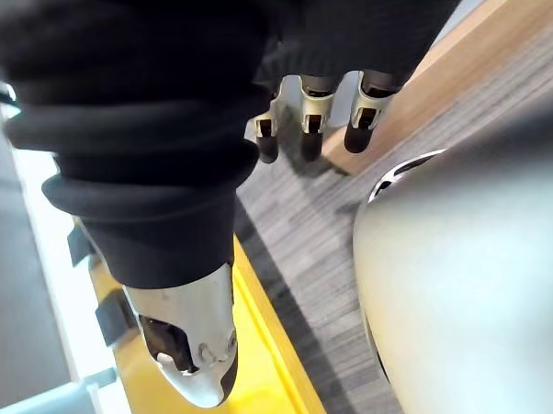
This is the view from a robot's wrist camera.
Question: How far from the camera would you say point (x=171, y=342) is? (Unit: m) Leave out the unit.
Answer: 0.062

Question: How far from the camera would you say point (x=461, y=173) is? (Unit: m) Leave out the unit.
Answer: 0.102

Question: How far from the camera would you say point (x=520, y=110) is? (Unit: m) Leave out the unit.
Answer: 0.105

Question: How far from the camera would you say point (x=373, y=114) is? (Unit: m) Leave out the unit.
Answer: 0.153

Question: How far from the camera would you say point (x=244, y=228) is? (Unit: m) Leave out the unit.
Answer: 0.809

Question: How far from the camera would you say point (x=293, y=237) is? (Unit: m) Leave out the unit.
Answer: 0.732

